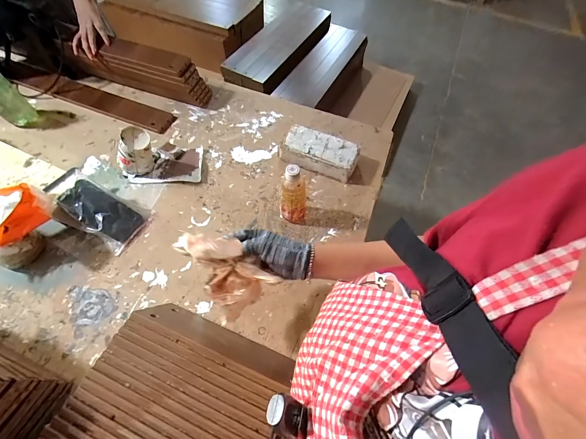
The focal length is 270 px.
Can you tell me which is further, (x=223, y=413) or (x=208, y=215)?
(x=208, y=215)

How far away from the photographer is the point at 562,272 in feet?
0.500

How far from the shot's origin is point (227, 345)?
47.5 cm

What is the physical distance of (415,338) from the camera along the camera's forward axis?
0.194 m

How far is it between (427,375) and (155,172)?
0.799m

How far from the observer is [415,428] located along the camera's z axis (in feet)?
0.534

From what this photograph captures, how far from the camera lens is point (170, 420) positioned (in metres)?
0.384

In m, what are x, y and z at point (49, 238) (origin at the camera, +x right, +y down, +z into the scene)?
(-0.601, 0.048, 0.666)

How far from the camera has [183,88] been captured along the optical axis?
876 mm

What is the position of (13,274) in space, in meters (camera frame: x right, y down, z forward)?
(-0.626, 0.123, 0.605)

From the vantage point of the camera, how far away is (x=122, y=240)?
64.9 cm

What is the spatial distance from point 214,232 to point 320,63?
73.34 inches

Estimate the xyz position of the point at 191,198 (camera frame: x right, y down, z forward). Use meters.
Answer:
(-0.272, -0.055, 0.727)

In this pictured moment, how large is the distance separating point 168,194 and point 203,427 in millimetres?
546

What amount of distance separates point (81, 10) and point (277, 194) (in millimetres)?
824

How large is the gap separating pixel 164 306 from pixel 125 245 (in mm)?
218

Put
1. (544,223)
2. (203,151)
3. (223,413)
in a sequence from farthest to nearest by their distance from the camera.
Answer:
(203,151), (223,413), (544,223)

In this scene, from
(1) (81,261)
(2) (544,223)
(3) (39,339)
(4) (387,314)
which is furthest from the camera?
(1) (81,261)

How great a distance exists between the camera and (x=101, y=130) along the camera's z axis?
2.746ft

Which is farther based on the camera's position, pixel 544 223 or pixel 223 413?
pixel 223 413

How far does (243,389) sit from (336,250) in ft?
0.831

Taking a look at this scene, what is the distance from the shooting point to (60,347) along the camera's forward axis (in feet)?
1.745

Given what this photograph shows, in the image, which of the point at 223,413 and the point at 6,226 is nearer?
the point at 223,413
